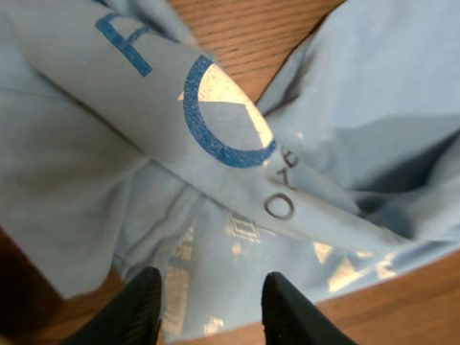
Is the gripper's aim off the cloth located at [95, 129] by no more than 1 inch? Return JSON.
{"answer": false}
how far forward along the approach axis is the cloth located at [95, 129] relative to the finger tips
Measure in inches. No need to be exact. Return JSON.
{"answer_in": 4}
